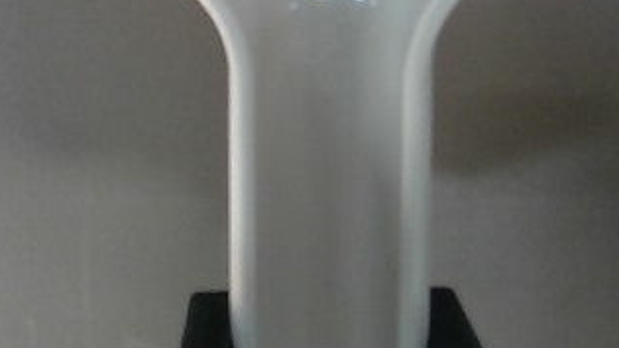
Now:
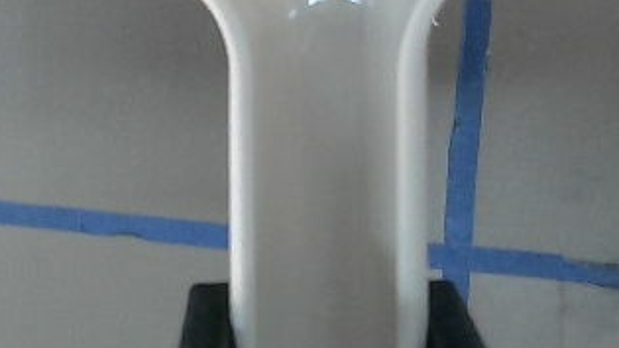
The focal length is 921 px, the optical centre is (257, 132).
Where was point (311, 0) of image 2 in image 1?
moved
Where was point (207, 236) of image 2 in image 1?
out of view
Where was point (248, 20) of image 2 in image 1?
moved
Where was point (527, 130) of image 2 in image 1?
out of view
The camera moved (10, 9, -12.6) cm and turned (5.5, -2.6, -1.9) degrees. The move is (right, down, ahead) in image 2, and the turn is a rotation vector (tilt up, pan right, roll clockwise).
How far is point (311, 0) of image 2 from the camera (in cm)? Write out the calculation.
Match in image 1: it moved, so can't triangulate
Estimated depth ≈ 14.6 cm
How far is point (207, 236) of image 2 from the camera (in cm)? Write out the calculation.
Match in image 1: out of view, so can't triangulate
Estimated depth ≈ 33.9 cm
